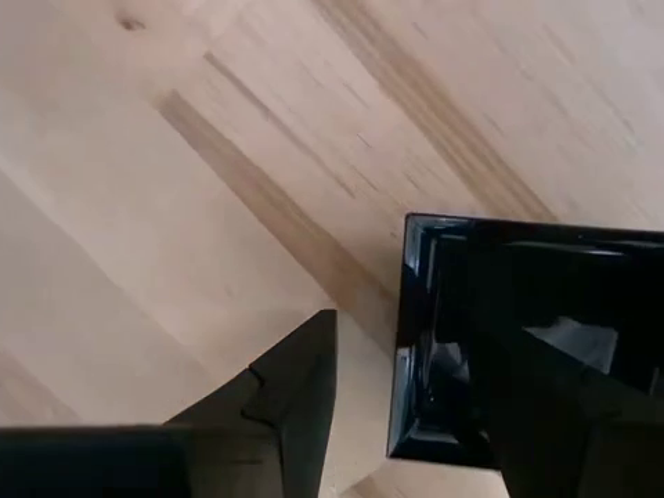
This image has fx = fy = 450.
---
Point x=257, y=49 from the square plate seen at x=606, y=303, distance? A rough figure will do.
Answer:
approx. 10cm
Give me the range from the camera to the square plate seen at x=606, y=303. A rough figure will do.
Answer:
approx. 10cm
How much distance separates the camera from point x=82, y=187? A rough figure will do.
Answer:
approx. 12cm
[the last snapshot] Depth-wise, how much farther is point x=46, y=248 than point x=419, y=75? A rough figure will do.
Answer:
approx. 3cm
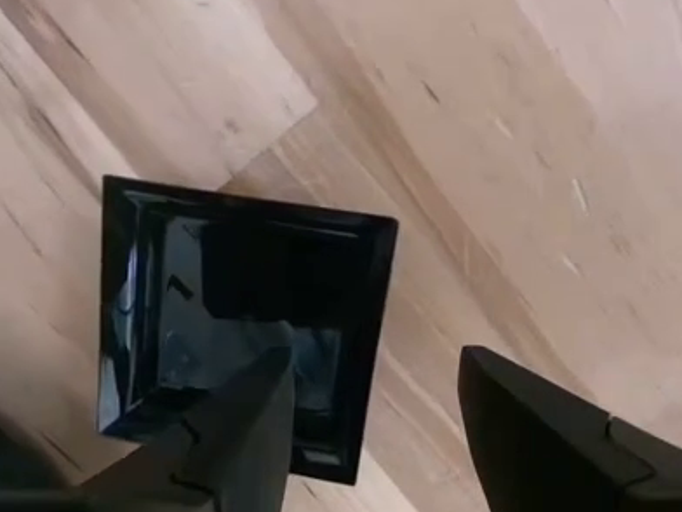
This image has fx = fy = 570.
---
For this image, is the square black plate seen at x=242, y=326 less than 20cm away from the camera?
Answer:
yes
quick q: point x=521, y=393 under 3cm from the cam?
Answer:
no
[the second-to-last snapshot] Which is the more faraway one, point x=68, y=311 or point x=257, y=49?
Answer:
point x=68, y=311
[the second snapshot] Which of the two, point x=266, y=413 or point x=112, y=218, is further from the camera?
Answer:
point x=112, y=218
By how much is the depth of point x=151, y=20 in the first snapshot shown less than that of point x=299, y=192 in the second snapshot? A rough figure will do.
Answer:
3cm
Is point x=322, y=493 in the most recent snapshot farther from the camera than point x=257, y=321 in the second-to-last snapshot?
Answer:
yes
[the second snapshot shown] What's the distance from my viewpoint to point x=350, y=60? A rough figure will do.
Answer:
approx. 12cm
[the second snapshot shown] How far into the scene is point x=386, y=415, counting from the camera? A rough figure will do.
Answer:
approx. 14cm
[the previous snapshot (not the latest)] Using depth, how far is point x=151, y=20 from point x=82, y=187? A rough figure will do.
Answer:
approx. 5cm
